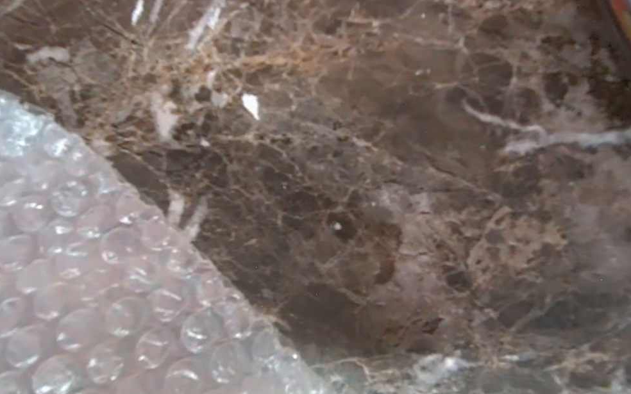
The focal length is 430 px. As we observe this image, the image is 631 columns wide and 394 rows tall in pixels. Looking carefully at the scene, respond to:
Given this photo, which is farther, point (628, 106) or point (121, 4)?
point (121, 4)

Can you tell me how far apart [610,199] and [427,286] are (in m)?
0.06

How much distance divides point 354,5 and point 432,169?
2.19 inches

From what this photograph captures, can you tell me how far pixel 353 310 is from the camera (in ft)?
0.46

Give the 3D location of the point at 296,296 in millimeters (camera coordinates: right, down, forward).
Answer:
(-6, 32, 144)

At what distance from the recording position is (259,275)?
14.6 centimetres

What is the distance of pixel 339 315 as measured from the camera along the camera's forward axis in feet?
0.47

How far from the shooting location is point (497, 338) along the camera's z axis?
5.27 inches

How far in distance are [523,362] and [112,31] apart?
17.2 cm

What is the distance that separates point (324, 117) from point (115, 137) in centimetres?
7.3

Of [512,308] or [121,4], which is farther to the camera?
[121,4]

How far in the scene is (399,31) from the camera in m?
0.14

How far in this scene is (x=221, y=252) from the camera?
14.9 centimetres

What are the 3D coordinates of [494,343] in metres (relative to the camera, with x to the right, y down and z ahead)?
(0.058, 0.044, 0.134)

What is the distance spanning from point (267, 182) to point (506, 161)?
0.08m

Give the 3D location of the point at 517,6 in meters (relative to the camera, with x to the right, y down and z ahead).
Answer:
(0.064, -0.055, 0.136)

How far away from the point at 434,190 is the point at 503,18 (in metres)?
0.06

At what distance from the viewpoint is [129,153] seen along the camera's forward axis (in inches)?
6.08

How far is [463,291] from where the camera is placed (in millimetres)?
136

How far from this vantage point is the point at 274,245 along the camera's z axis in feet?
0.48

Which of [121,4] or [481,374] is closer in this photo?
[481,374]
